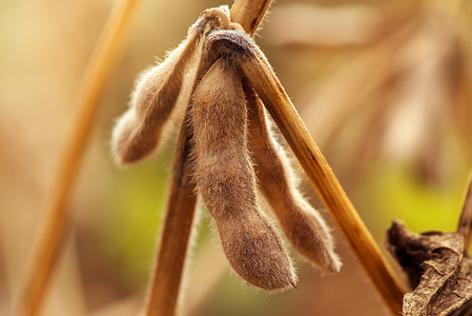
the mature soybean pod seen at (233, 181) observed depth: 7.0 inches
the mature soybean pod seen at (233, 181) size along longest axis: 1.7 inches
the mature soybean pod seen at (233, 181)_width: 0.4 inches
